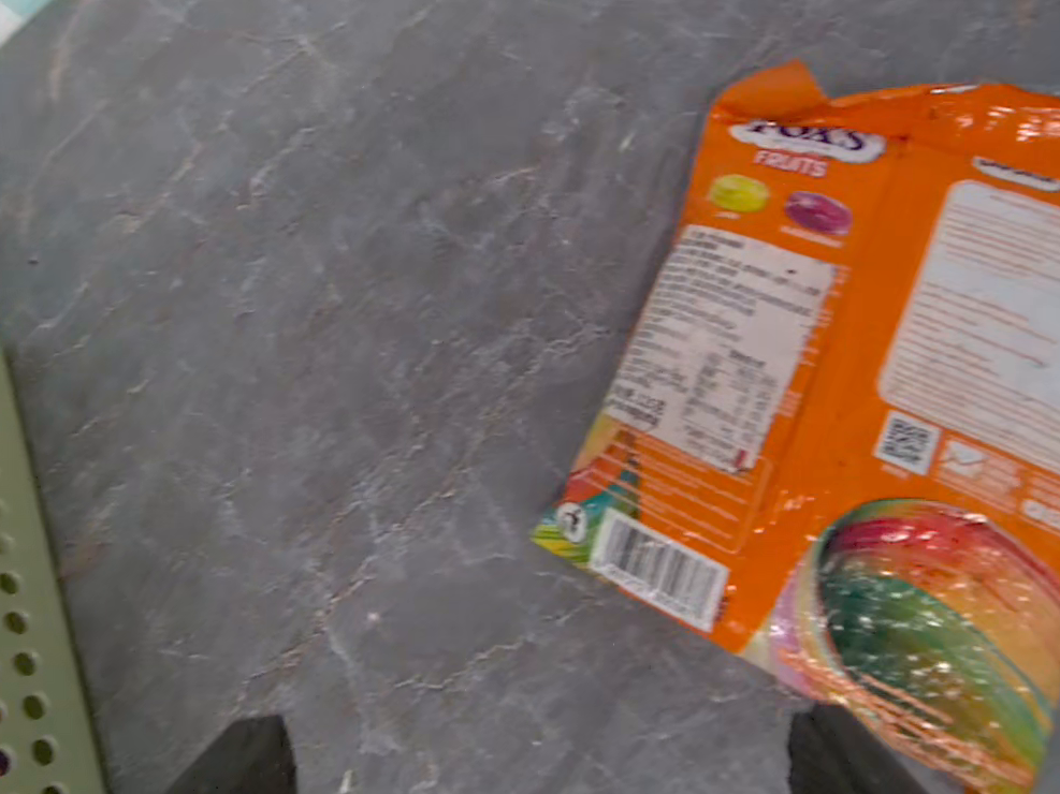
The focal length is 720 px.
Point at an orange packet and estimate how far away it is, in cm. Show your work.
Position in the image: (848, 473)
Edges: (779, 675), (990, 86)
Span in pixels = √((990 − 779)² + (675 − 86)²) = 626 px
True span ≈ 16.0 cm
Depth = focal length × true span ÷ span in pixels = 720 × 16.0 ÷ 626 = 18.4 cm
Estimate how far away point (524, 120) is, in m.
0.274
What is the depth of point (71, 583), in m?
0.288
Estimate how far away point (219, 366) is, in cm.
29.1
